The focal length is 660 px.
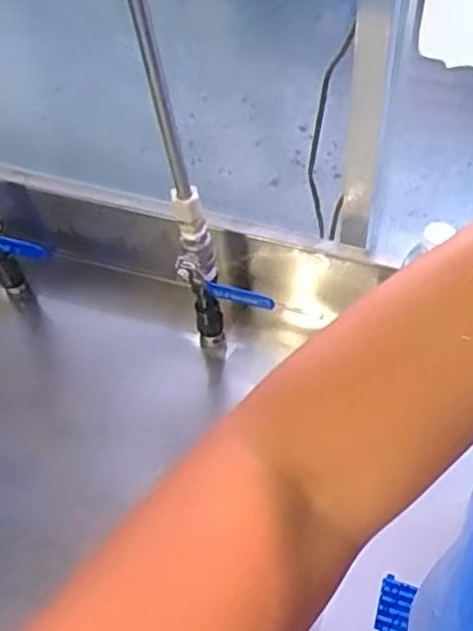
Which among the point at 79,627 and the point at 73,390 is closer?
the point at 79,627

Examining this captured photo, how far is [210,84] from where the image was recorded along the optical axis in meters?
0.74

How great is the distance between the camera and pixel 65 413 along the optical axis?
3.092 ft

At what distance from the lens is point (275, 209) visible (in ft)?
2.71

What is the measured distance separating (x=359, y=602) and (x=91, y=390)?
0.51 meters

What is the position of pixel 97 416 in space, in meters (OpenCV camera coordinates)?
(-0.196, 0.147, 0.964)

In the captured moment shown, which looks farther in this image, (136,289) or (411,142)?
(136,289)

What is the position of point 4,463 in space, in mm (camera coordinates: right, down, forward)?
(-301, 198, 890)

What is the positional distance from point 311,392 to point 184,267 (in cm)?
43.2

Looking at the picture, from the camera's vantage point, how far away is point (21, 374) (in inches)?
35.20

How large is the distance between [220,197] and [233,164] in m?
0.05

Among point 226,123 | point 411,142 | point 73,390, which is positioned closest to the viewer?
point 411,142

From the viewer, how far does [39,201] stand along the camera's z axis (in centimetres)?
83.9

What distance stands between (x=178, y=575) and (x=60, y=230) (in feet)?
2.35

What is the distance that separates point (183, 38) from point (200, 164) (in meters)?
0.14

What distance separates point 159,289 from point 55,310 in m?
0.14

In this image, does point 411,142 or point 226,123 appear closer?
point 411,142

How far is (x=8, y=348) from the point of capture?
2.867ft

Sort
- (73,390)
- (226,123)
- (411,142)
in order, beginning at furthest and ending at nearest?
(73,390), (226,123), (411,142)

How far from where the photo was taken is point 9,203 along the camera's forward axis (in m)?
0.84

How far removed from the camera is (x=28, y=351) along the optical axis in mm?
893

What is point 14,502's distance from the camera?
901 mm

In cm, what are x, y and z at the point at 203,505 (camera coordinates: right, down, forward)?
(-1.1, 6.6, 22.4)
